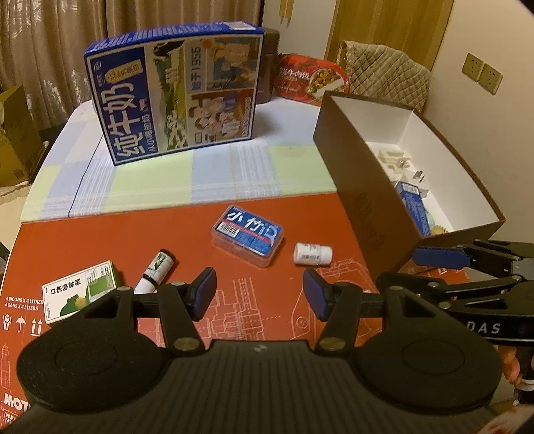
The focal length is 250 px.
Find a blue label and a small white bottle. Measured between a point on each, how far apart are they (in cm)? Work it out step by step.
Blue label: at (247, 235), depth ≈ 30.9 cm
Small white bottle: at (312, 253), depth ≈ 30.7 cm
Gap across the image ≈ 8.5 cm
Depth gap = 30.9 - 30.7 = 0.2 cm
Total distance = √(gap across the image² + depth gap²) = √(8.5² + 0.2²) = 8.5 cm
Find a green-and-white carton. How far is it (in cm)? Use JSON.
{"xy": [80, 291], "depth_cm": 22.8}
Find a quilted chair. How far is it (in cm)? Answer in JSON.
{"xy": [387, 73], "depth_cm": 64.9}
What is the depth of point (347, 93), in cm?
43.6
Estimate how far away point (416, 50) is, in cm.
63.5
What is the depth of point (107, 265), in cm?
25.7
